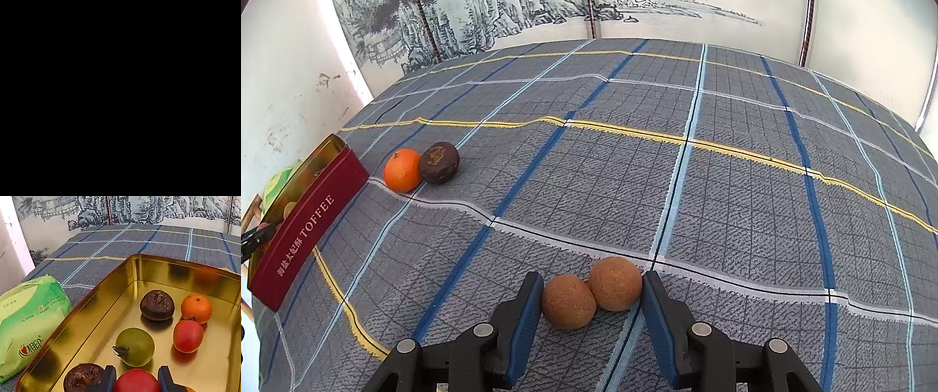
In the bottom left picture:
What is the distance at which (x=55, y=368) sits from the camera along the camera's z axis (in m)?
0.151

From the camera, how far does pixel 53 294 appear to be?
19.0 centimetres

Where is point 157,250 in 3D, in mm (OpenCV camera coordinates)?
(80, -100, 379)

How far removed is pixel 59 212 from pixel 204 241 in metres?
0.624

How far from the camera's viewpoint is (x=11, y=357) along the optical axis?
0.150 m

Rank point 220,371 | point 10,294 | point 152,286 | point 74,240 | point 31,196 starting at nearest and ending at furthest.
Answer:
point 220,371, point 10,294, point 152,286, point 74,240, point 31,196

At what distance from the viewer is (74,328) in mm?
172

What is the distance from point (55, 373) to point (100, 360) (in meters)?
0.051

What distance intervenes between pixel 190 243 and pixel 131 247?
0.150m

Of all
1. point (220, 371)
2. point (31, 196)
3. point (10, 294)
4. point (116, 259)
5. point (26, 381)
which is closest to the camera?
point (26, 381)

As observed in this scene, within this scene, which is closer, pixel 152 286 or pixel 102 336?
pixel 102 336

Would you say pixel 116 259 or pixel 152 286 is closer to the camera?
pixel 152 286

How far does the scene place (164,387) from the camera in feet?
0.273

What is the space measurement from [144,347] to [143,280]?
14.5 centimetres

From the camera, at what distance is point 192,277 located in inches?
9.16

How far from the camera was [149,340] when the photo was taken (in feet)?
0.499

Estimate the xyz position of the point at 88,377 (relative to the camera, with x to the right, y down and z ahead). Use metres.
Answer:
(-0.027, 0.067, 0.129)

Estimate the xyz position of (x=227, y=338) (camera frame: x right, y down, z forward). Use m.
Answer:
(0.126, 0.048, 0.172)

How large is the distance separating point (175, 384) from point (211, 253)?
0.364m

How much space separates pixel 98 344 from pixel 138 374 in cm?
10.3

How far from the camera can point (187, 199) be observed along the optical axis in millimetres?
574

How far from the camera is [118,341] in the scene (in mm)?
153

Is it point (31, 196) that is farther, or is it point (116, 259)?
point (31, 196)
